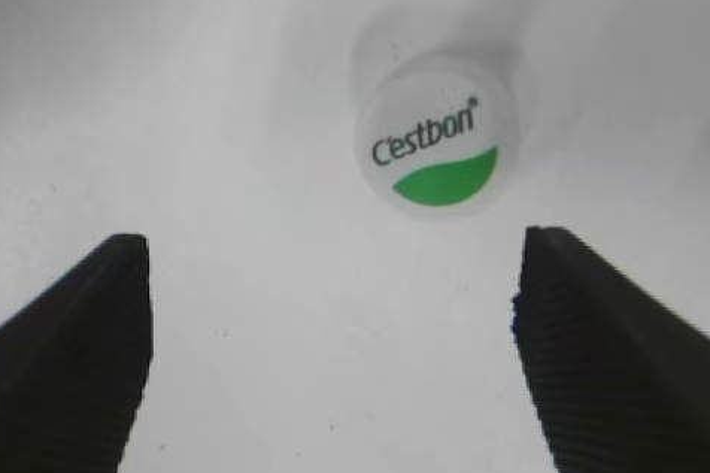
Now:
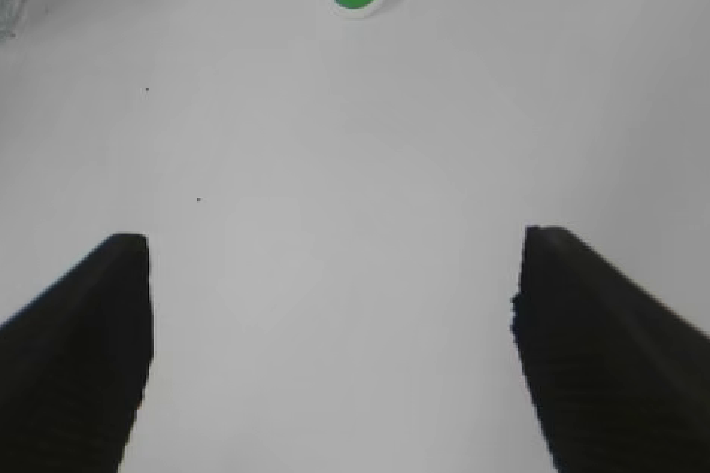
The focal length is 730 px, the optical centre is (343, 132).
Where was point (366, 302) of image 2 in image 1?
out of view
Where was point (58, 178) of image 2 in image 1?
out of view
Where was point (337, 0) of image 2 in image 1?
[397, 187]
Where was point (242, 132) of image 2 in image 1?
[244, 394]
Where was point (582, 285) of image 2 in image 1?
on the gripper
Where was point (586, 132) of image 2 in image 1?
out of view
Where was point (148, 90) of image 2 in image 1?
hidden
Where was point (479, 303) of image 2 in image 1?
out of view
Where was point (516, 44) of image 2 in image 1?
out of view
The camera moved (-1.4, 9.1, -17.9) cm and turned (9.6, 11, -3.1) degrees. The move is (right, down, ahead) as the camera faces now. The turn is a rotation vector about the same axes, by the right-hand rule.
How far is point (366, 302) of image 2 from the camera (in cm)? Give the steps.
In image 1: out of view, so can't triangulate
Estimated depth ≈ 34.3 cm
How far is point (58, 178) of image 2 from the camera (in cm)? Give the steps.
In image 1: out of view, so can't triangulate
Estimated depth ≈ 35.0 cm
